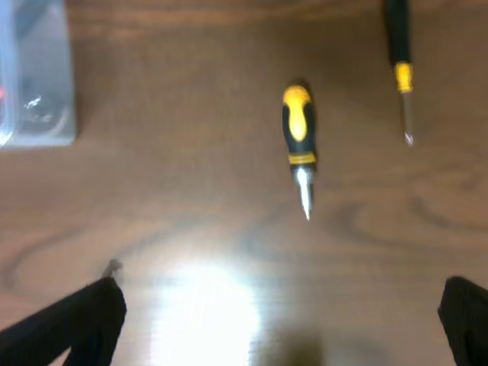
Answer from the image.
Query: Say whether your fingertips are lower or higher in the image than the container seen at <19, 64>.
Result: Lower
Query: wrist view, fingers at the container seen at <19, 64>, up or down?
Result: Up
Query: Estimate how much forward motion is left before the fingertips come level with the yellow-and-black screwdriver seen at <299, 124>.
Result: ~21.4 cm
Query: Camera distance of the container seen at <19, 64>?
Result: ~23.4 cm
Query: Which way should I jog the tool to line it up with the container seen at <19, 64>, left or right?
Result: Left
